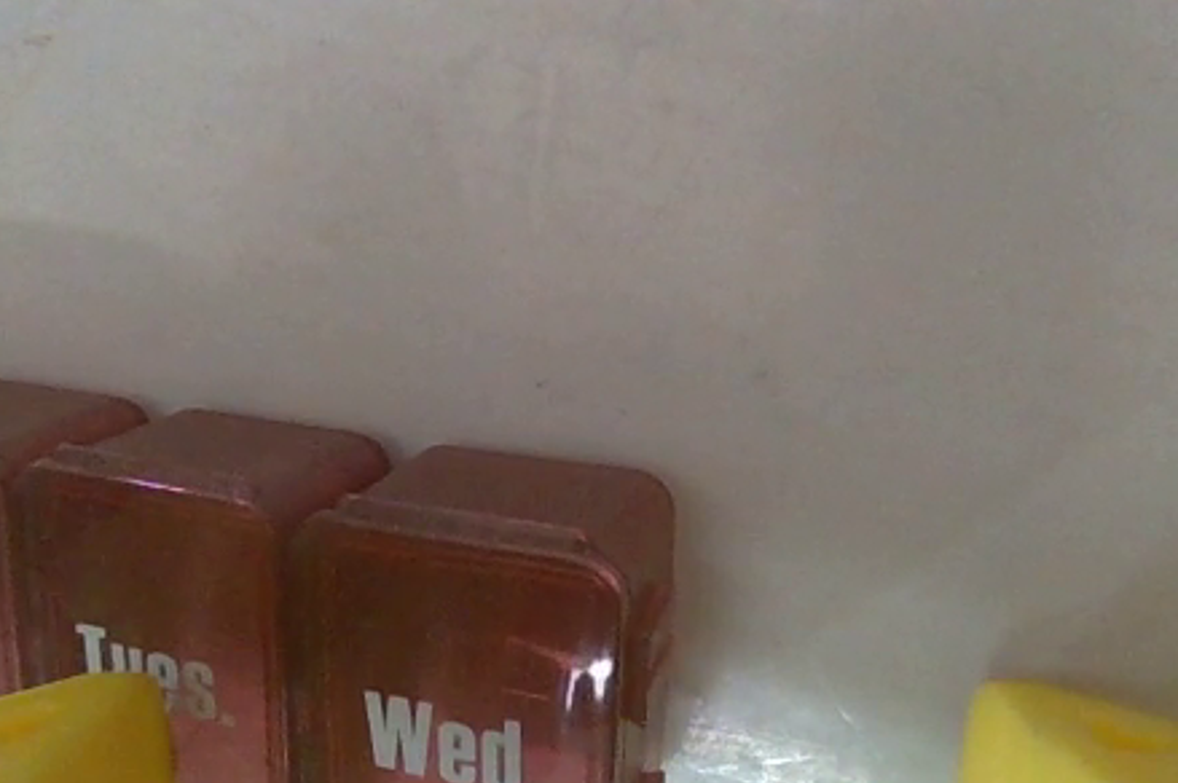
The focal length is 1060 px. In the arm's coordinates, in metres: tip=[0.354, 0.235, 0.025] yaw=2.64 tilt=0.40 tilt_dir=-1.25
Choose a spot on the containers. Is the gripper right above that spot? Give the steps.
Containers: pixel (234, 634)
Spot straight below the gripper: (565, 727)
Error right in the picture ≈ -0.025 m
Error up in the picture ≈ 0.012 m
Picture right, in the arm's axes = (cos(yaw), sin(yaw)) = (cos(2.64), sin(2.64)) = (-0.877, 0.481)
Picture up, in the arm's axes = (-sin(yaw), cos(yaw)) = (-0.481, -0.877)
Move = error right · picture right + error up · picture up = -0.025 · (-0.877, 0.481) + 0.012 · (-0.481, -0.877) = (0.016, -0.023) m
Goal = tip + move = (0.354, 0.235) + (0.016, -0.023) = (0.370, 0.212) m
Distance to move = √(0.016² + (-0.023)²) = 0.028 m
Lined up (within 0.02 m)? 0.028 ≥ 0.02, so no
